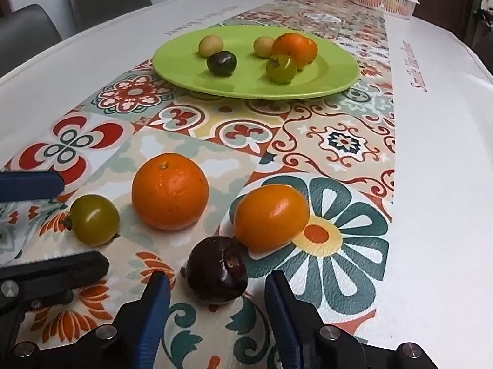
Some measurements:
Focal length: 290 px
- The orange at (170, 187): how wide (m)? A rough figure will do. Answer in JSON.
- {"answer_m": 0.04}
- What is the direct line distance between the dark purple fruit at (214, 271) and the orange at (170, 187) (m)? A rough figure will do. Answer in JSON.
- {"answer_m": 0.04}
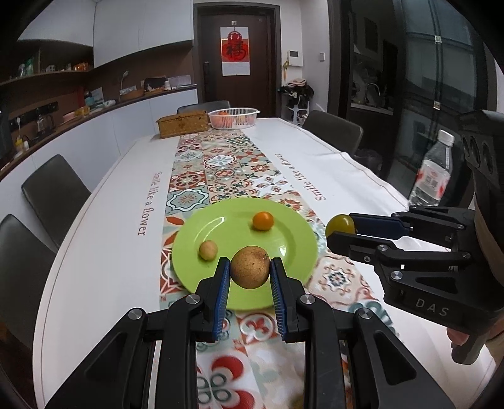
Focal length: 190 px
- The tan fruit at (251, 261): how wide (m)? A rough figure will do. Answer in JSON.
- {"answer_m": 0.02}
- What is the direct line distance between the green plate at (224, 222) and the tan fruit at (251, 261) (m)? A rough figure will do. Answer in JSON.
- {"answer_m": 0.23}
